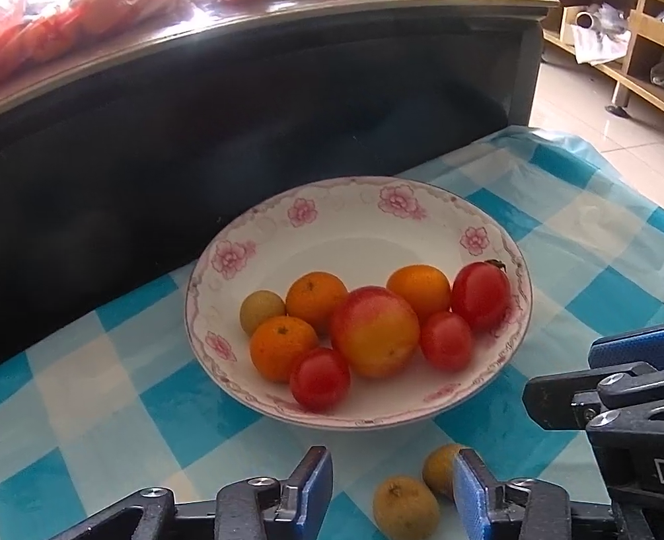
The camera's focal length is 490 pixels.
checked cloth position in the image = (66, 429)
plate pixel = (358, 211)
farthest of the spot at pixel (272, 195) and the spot at pixel (487, 217) = spot at pixel (272, 195)
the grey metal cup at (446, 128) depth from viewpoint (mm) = No grey metal cup visible
